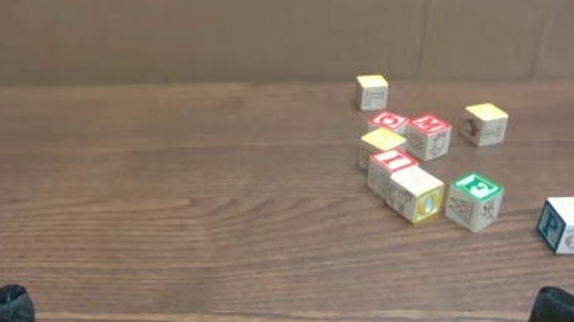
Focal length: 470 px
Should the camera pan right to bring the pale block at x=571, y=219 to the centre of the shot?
yes

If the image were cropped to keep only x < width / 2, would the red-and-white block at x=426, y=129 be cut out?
yes

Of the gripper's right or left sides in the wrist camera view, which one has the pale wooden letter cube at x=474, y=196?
right

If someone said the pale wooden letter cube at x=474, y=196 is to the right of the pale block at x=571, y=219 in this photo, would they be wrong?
yes

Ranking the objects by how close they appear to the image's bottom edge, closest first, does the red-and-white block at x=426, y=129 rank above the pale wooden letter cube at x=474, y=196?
no

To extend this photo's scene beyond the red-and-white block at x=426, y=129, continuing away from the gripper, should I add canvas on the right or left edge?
right

